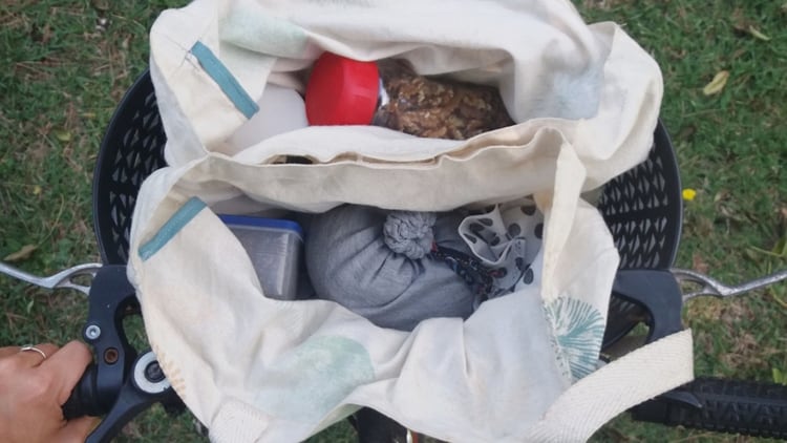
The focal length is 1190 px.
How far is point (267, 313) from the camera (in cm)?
73.1
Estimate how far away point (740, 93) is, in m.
1.050
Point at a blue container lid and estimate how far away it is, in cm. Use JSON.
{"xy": [261, 223], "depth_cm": 79.5}
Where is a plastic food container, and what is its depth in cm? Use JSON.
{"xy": [272, 252], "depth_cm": 79.4}
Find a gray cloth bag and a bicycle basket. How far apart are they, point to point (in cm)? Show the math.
Gray cloth bag: at (384, 270), depth ≈ 81.5 cm
Bicycle basket: at (622, 197), depth ≈ 85.3 cm
Gap across the image ≈ 17.7 cm
Depth gap = 85.3 - 81.5 = 3.8 cm
Total distance = sqrt(gap across the image^2 + depth gap^2) = sqrt(17.7^2 + 3.8^2) = 18.1 cm
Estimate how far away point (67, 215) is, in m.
1.070
